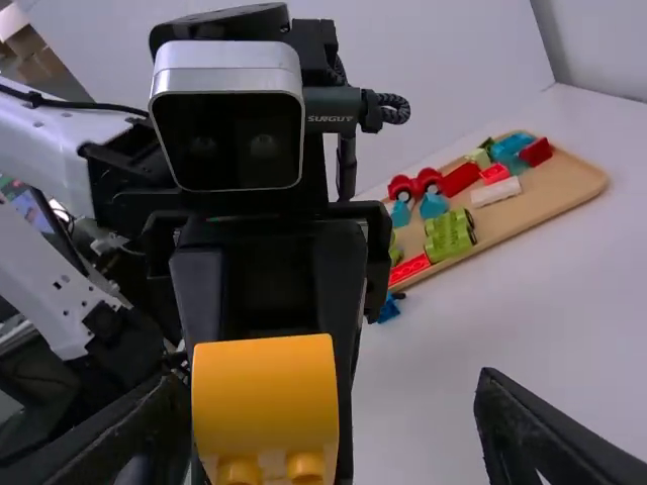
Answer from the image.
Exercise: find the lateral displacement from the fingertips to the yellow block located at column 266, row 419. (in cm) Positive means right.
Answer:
-1.3
